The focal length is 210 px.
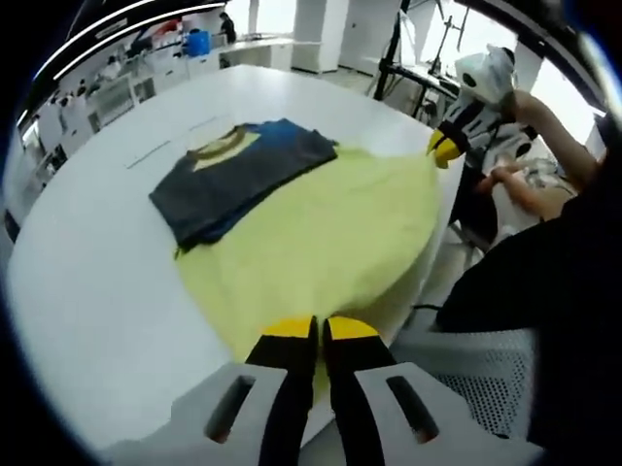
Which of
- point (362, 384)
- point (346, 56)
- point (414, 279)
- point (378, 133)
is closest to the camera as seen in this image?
point (362, 384)

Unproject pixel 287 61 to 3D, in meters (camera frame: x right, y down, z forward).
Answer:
(-0.484, -2.494, 2.323)

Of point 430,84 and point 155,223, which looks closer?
point 155,223

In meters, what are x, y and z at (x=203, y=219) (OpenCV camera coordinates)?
(-0.152, -0.011, 0.241)

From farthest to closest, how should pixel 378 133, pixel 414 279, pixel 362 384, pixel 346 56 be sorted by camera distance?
1. pixel 346 56
2. pixel 378 133
3. pixel 414 279
4. pixel 362 384

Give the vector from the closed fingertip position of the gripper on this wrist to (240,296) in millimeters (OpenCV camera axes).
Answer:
(-78, 20, 67)

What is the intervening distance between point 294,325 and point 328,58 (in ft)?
15.381

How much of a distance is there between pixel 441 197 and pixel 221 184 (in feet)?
1.272

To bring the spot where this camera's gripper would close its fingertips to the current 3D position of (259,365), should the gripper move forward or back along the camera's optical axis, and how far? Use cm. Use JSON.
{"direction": "back", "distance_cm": 6.0}

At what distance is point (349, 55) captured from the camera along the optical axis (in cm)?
354.2

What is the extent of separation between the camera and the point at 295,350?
0.078 metres

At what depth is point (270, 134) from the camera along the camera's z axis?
376mm

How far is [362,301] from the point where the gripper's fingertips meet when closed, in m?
0.033

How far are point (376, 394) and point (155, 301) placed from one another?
25.6 centimetres

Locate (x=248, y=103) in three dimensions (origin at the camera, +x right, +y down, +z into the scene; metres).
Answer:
(-0.201, -0.352, 0.482)

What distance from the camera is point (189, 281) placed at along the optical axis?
0.662 ft

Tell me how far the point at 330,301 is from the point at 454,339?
0.137m

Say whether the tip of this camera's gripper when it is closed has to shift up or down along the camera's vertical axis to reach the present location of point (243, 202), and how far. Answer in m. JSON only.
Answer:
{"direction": "up", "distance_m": 0.085}

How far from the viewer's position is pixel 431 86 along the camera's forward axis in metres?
0.540

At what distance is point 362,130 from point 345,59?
4.976 metres

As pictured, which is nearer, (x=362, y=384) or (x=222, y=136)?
(x=362, y=384)

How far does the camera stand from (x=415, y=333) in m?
0.194

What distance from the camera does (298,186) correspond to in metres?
0.296

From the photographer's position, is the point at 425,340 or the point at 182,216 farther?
the point at 182,216

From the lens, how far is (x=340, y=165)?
1.102 feet

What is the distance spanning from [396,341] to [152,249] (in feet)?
1.101

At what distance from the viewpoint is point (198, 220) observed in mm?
239
